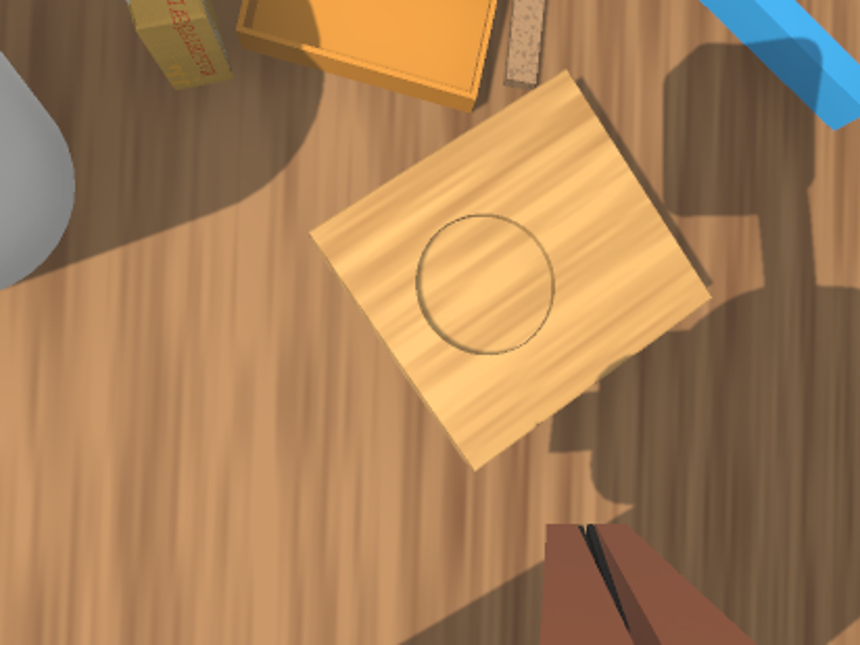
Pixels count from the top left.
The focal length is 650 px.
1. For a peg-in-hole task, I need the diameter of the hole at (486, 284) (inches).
1.5
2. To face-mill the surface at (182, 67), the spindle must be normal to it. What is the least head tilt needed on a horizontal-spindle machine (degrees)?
0
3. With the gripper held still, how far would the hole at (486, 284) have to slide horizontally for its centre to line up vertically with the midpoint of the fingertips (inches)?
2.2
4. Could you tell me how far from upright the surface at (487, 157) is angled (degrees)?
90
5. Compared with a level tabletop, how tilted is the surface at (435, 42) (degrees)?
0
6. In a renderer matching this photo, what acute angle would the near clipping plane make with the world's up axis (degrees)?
83
